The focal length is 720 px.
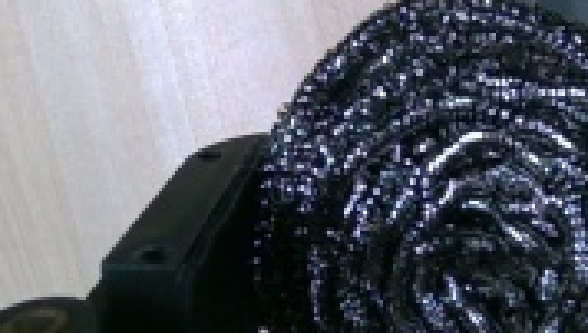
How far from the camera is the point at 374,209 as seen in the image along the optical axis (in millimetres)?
65

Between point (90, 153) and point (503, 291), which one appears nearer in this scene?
point (503, 291)

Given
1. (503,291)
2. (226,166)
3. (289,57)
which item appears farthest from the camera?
(289,57)

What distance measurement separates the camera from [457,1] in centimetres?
6.6

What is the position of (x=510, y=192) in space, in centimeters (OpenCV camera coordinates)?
(1.9, 0.2, 6.1)

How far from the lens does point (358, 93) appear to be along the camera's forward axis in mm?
67

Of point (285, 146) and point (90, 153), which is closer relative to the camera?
point (285, 146)

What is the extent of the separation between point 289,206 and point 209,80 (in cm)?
13.2

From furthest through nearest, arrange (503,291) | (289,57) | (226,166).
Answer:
(289,57) → (226,166) → (503,291)

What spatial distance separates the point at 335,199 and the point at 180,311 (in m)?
0.017

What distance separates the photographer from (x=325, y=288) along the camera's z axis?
6.9cm

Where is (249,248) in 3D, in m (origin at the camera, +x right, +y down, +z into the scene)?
(-0.005, 0.009, 0.084)

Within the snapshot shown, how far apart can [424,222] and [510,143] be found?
0.034ft

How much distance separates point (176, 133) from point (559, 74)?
0.152 metres

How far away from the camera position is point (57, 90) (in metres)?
0.211

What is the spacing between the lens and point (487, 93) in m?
0.061

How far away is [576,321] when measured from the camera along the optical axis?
2.39 inches

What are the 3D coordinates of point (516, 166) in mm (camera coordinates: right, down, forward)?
(19, 0, 61)

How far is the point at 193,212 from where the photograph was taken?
0.256ft

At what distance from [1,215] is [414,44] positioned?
18.1 cm

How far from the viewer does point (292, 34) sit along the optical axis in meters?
0.191
